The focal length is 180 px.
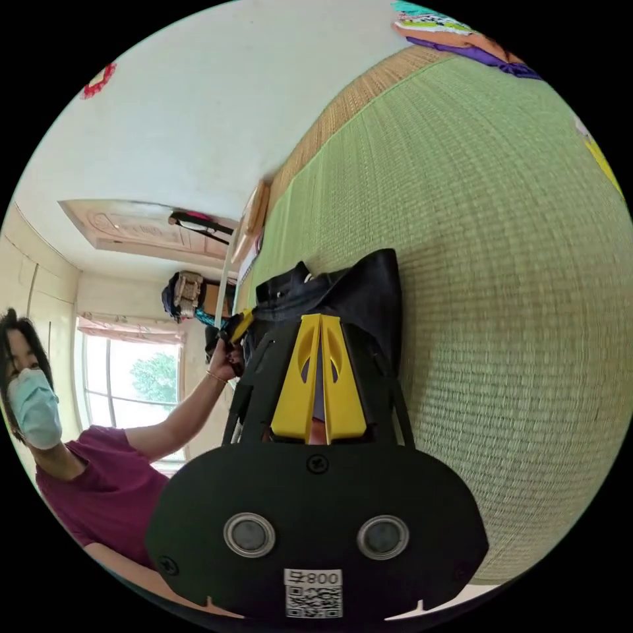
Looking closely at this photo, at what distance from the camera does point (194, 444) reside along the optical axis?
2258 millimetres

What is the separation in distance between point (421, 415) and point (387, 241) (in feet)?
0.58

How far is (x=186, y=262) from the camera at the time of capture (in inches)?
66.49

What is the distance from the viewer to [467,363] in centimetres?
10.9

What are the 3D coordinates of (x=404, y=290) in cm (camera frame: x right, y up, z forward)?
(7.9, 2.9, 16.4)

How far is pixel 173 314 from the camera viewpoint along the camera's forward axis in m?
1.79

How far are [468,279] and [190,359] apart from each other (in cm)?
326.7

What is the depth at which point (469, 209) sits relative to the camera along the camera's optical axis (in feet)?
0.36

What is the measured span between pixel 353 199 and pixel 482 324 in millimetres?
245

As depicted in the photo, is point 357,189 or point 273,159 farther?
point 273,159

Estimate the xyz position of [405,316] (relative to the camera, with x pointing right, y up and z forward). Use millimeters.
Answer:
(77, 4, 159)

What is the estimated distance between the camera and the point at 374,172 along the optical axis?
21.0 cm

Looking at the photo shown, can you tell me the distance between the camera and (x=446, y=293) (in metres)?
0.13

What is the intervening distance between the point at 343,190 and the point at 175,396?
142.24 inches

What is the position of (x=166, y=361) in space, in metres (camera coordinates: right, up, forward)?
(-2.510, -0.648, 2.367)

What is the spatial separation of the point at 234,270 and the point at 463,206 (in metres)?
2.25

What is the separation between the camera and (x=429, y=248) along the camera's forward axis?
5.71 inches

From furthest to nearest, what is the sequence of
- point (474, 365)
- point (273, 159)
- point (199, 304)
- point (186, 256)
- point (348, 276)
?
point (199, 304) → point (186, 256) → point (273, 159) → point (348, 276) → point (474, 365)

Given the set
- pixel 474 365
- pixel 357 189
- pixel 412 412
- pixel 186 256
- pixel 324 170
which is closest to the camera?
pixel 474 365

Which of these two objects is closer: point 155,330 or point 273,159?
point 273,159

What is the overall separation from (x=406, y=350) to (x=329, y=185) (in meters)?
0.33

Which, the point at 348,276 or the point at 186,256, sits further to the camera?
the point at 186,256

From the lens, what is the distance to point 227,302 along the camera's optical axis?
2236mm
